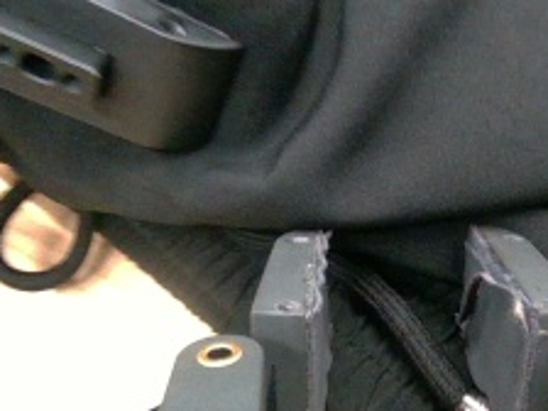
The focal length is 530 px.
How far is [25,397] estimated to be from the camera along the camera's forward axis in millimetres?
143

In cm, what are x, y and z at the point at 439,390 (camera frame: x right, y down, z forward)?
(3.0, 3.4, 9.3)

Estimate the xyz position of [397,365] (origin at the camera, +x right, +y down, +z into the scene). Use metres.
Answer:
(0.025, 0.033, 0.104)

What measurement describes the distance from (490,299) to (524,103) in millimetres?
34

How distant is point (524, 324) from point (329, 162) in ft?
0.153

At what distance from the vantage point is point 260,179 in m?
0.107

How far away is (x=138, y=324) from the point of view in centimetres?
14.5

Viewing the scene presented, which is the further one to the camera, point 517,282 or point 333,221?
point 333,221

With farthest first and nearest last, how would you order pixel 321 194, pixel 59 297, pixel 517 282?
pixel 59 297 > pixel 321 194 > pixel 517 282

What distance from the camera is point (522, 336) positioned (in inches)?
2.74

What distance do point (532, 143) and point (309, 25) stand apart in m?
0.051

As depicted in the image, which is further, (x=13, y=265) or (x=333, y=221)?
(x=13, y=265)

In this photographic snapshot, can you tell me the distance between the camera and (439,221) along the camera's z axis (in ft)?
0.344

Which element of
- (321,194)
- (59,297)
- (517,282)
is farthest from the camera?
(59,297)

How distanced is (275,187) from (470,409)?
0.055 m

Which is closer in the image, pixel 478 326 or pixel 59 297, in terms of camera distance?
pixel 478 326

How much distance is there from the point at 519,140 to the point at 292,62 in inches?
2.08

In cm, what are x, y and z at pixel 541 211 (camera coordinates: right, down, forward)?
(5.1, 0.1, 9.4)

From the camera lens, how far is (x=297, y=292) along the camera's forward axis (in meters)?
0.076

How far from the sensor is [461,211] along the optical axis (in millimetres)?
96

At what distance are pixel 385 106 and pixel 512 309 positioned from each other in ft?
0.153

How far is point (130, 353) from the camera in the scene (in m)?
0.146

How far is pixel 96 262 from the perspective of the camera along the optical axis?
169 millimetres
